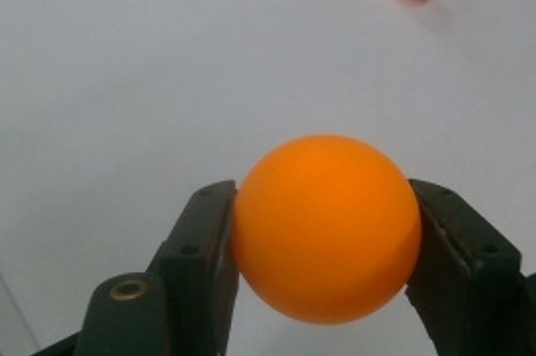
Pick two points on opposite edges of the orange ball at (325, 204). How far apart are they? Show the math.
Actual span ≈ 3.3 cm
Edge pixels: (325, 136), (325, 323)
Apparent span = 323 − 136 = 187 px
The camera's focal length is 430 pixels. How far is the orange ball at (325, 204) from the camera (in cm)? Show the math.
Depth = focal length × actual span / apparent span = 430 × 3.3 / 187 = 7.6 cm
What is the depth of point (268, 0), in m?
0.31
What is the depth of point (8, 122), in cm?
22.4
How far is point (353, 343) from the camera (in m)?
0.21
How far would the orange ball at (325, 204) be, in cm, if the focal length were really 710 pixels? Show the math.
Depth = focal length × actual span / apparent span = 710 × 3.3 / 187 = 12.5 cm
